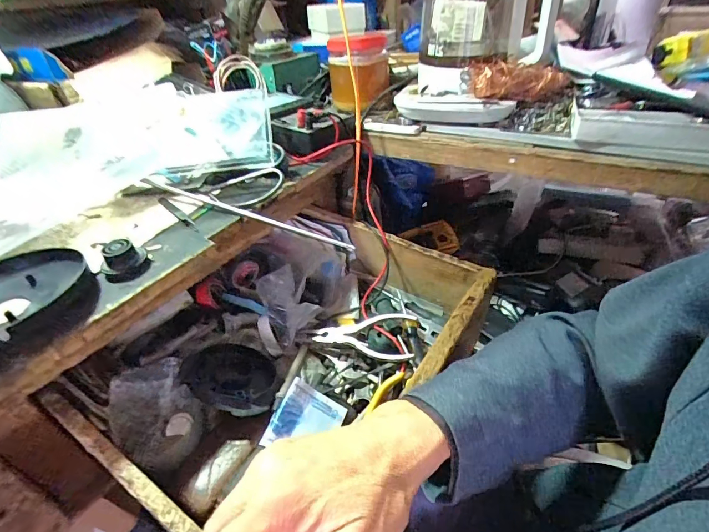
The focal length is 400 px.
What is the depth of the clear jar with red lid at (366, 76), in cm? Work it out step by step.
Opposite edges: (364, 32), (364, 110)
True size across the line of sight ≈ 12.1 cm
Size in the image = 110 - 32 = 78 px
Distance = focal length · true size / size in the image = 400 · 12.1 / 78 = 62.1 cm
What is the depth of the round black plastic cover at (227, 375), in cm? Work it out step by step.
Opposite edges: (178, 377), (276, 377)
True size across the line of sight ≈ 10.6 cm
Size in the image = 276 - 178 = 98 px
Distance = focal length · true size / size in the image = 400 · 10.6 / 98 = 43.3 cm
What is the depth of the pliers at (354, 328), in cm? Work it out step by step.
Opposite edges: (314, 341), (412, 353)
True size across the line of sight ≈ 12.0 cm
Size in the image = √((412 - 314)² + (353 - 341)²) = 99 px
Distance = focal length · true size / size in the image = 400 · 12.0 / 99 = 48.5 cm
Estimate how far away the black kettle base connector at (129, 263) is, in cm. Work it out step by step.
Opposite edges: (102, 263), (151, 263)
True size across the line of sight ≈ 4.5 cm
Size in the image = 151 - 102 = 49 px
Distance = focal length · true size / size in the image = 400 · 4.5 / 49 = 36.7 cm
